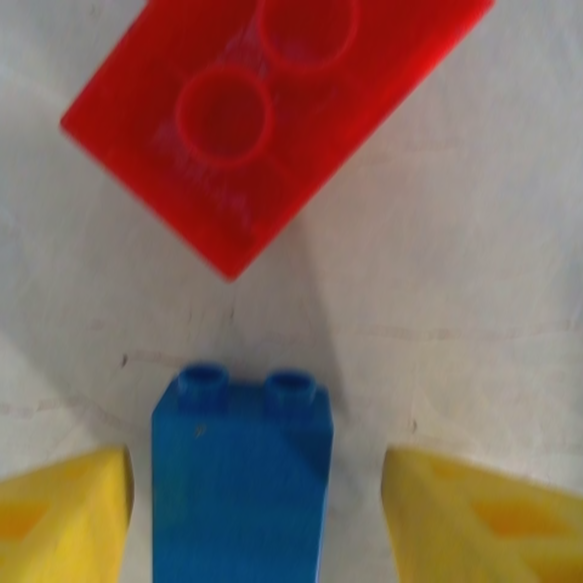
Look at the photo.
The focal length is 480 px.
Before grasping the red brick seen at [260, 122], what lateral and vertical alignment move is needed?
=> right: 0 millimeters, up: 65 millimeters
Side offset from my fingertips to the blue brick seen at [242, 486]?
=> left: 3 millimeters
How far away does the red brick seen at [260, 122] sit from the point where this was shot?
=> 62 millimeters
